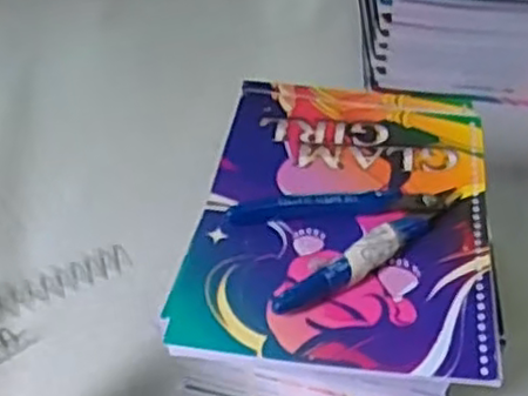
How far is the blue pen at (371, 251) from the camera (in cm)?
38.8
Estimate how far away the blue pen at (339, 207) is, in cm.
41.2
